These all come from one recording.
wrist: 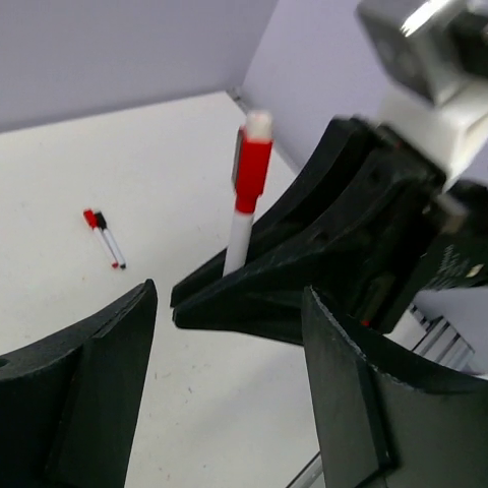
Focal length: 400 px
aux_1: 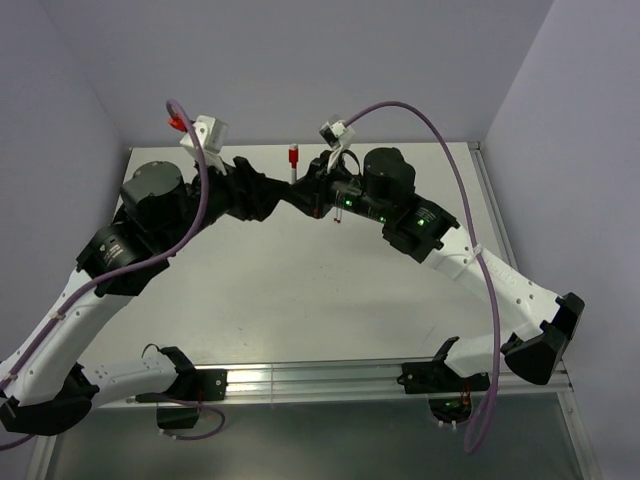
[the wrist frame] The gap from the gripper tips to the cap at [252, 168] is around 48mm.
